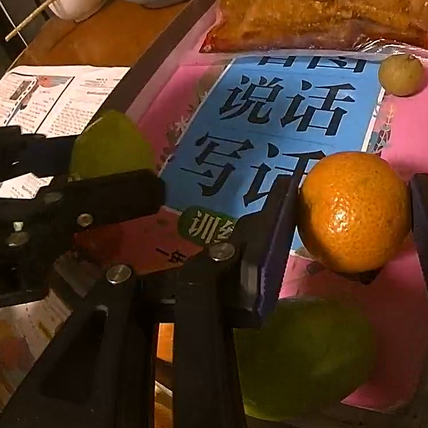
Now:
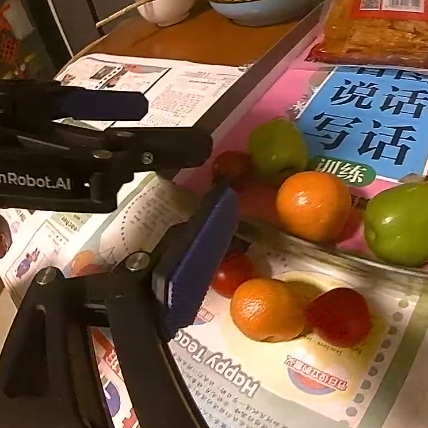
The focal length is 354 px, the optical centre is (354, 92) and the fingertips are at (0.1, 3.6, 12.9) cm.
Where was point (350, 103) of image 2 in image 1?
[242, 116]
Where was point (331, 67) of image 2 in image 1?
[228, 58]
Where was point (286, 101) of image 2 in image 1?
[169, 117]
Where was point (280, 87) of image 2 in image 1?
[166, 96]
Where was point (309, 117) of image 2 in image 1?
[190, 142]
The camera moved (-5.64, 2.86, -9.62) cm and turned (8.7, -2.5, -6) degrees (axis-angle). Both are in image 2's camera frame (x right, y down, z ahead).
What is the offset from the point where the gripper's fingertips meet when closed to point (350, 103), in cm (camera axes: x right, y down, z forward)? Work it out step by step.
Same point in image 1: (242, 116)
Lens distortion: small
With the camera's turn undone = (242, 116) rotated by (-8.7, 2.5, 6) degrees = (252, 159)
Parallax in x = 252 − 350 = -98 px
Pixels from centre = 252 − 354 = -102 px
Depth = (focal length × move right − pixels from centre × move ahead) ÷ parallax = (354 × (-5.64) − (-102) × (-9.62)) ÷ (-98) = (-1996.56 − 981.24) ÷ (-98) = -2977.8 ÷ (-98) = 30.4 cm
Right of the camera = (x − centre x) × depth ÷ focal length = (350 − 354) × 30.4 ÷ 354 = -0.3 cm
Down from the camera = (y − centre y) × depth ÷ focal length = (103 − 92) × 30.4 ÷ 354 = 0.9 cm
From the fingertips = (right, down, depth) − fingertips = (-0.3, 0.9, 30.4) − (0.1, 3.6, 12.9) = (-0.4, -2.7, 17.5) cm
Would closing now pinch that exact spot? no
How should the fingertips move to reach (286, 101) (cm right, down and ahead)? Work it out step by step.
Same point in image 1: (169, 117)
Lens distortion: too large to triangulate
Depth by eye ≈ 30.8 cm
Right of the camera = (x − centre x) × depth ÷ focal length = (286 − 354) × 30.8 ÷ 354 = -5.9 cm
Down from the camera = (y − centre y) × depth ÷ focal length = (101 − 92) × 30.8 ÷ 354 = 0.8 cm
From the fingertips = (right, down, depth) − fingertips = (-5.9, 0.8, 30.8) − (0.1, 3.6, 12.9) = (-6.0, -2.8, 17.9) cm
Would closing now pinch that exact spot? no
